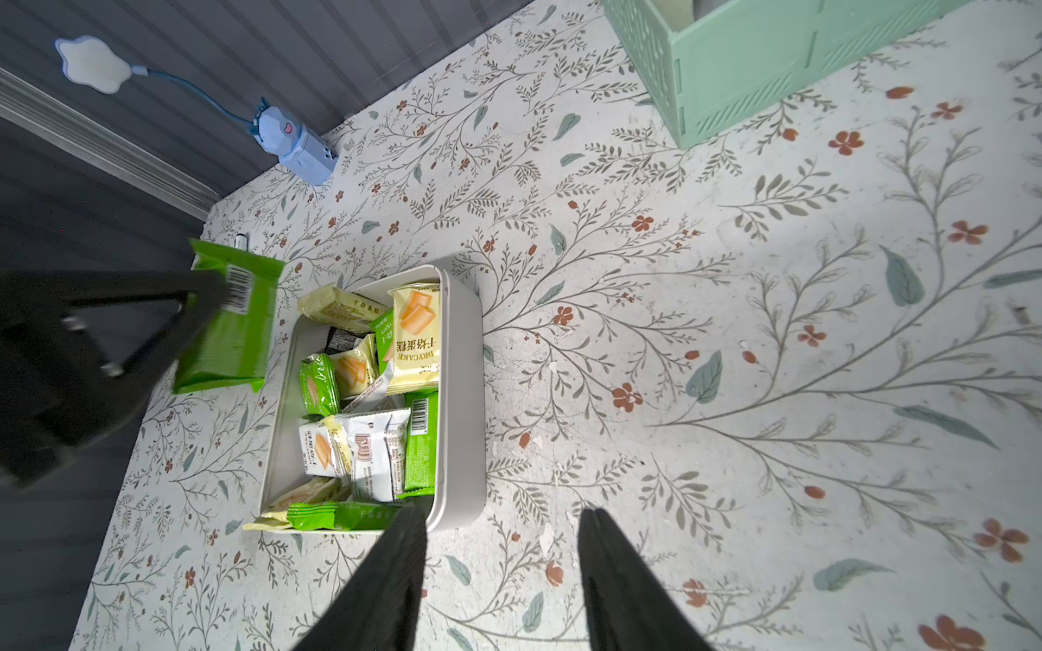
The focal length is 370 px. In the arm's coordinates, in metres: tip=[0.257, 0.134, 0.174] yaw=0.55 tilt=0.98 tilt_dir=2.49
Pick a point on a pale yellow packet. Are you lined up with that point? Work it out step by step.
Pale yellow packet: pixel (418, 299)
Spot straight below the gripper: (631, 510)
Offset right in the picture ≈ -0.135 m
Offset up in the picture ≈ 0.139 m
Picture right, in the arm's axes = (cos(yaw), sin(yaw)) = (cos(0.55), sin(0.55)) = (0.853, 0.523)
Picture up, in the arm's axes = (-sin(yaw), cos(yaw)) = (-0.523, 0.853)
Move = offset right × picture right + offset up × picture up = -0.135 × (0.853, 0.523) + 0.139 × (-0.523, 0.853) = (-0.188, 0.048) m
New position = tip + move = (0.257, 0.134) + (-0.188, 0.048) = (0.069, 0.182) m
Distance to move = √((-0.188)² + 0.048²) = 0.194 m
Lined up (within 0.02 m)? 0.194 ≥ 0.02, so no
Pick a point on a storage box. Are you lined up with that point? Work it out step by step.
Storage box: pixel (457, 503)
Spot straight below the gripper: (631, 510)
Offset right in the picture ≈ -0.105 m
Offset up in the picture ≈ 0.002 m
Picture right, in the arm's axes = (cos(yaw), sin(yaw)) = (cos(0.55), sin(0.55)) = (0.853, 0.523)
Picture up, in the arm's axes = (-sin(yaw), cos(yaw)) = (-0.523, 0.853)
Move = offset right × picture right + offset up × picture up = -0.105 × (0.853, 0.523) + 0.002 × (-0.523, 0.853) = (-0.091, -0.053) m
New position = tip + move = (0.257, 0.134) + (-0.091, -0.053) = (0.166, 0.081) m
Distance to move = √((-0.091)² + (-0.053)²) = 0.105 m
Lined up (within 0.02 m)? 0.105 ≥ 0.02, so no
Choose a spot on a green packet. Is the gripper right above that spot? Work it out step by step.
Green packet: pixel (226, 358)
Spot straight below the gripper: (631, 510)
Offset right in the picture ≈ -0.201 m
Offset up in the picture ≈ 0.076 m
Picture right, in the arm's axes = (cos(yaw), sin(yaw)) = (cos(0.55), sin(0.55)) = (0.853, 0.523)
Picture up, in the arm's axes = (-sin(yaw), cos(yaw)) = (-0.523, 0.853)
Move = offset right × picture right + offset up × picture up = -0.201 × (0.853, 0.523) + 0.076 × (-0.523, 0.853) = (-0.211, -0.040) m
New position = tip + move = (0.257, 0.134) + (-0.211, -0.040) = (0.046, 0.094) m
Distance to move = √((-0.211)² + (-0.040)²) = 0.215 m
Lined up (within 0.02 m)? 0.215 ≥ 0.02, so no
